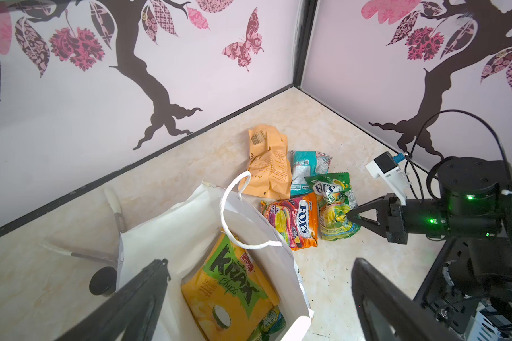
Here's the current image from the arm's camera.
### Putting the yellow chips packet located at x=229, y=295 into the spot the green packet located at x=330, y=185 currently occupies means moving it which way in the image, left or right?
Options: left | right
right

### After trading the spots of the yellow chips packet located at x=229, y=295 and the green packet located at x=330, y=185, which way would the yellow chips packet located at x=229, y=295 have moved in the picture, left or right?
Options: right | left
right

